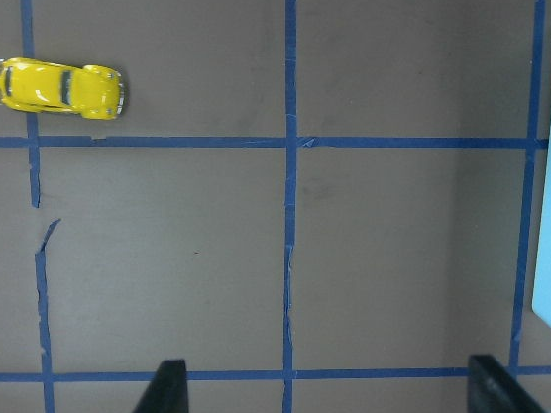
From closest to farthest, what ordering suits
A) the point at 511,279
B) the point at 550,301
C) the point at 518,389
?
the point at 518,389
the point at 550,301
the point at 511,279

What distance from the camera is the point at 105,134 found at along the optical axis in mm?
446

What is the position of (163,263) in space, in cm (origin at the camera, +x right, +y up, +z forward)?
(-11.2, -5.7, 46.5)

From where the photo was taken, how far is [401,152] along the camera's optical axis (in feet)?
1.465

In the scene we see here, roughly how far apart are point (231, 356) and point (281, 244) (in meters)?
0.130

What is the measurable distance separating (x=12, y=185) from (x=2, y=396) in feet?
0.727

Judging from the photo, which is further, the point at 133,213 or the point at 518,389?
the point at 133,213

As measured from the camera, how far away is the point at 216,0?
0.425 meters

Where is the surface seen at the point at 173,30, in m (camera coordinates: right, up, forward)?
(-0.095, 0.165, 0.430)

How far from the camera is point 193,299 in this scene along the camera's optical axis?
0.471 metres

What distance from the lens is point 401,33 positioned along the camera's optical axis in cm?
42.9

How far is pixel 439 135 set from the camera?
0.444m

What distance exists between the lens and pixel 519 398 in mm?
115

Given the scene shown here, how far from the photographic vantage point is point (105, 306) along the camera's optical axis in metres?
0.472

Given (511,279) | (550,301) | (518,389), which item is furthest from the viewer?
(511,279)

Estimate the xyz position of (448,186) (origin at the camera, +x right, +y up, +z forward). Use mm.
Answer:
(173, 20, 452)

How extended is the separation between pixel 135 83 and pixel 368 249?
27.9 centimetres

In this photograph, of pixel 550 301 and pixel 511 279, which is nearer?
pixel 550 301

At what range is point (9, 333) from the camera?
0.476 m

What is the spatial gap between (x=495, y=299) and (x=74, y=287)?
0.431 meters

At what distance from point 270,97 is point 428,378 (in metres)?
0.337

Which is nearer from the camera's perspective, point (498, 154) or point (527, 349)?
point (498, 154)

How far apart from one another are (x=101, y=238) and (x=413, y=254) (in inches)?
12.32
